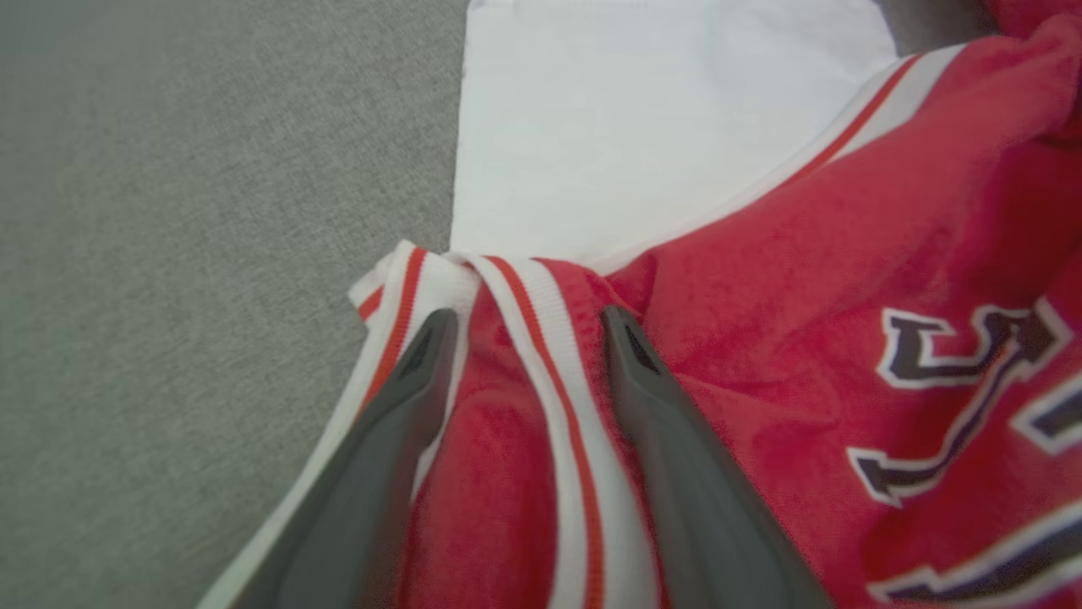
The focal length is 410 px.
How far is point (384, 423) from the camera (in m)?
0.071
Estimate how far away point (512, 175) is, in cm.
11.6
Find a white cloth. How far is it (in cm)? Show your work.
Position in the image: (644, 100)
Endpoints: (459, 131), (819, 131)
Apparent span = 819 − 459 = 360 px
Actual span ≈ 10.7 cm
Depth = focal length × actual span ÷ apparent span = 410 × 10.7 ÷ 360 = 12.2 cm
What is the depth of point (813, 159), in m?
0.114
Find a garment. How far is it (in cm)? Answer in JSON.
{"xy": [858, 314], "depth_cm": 9.4}
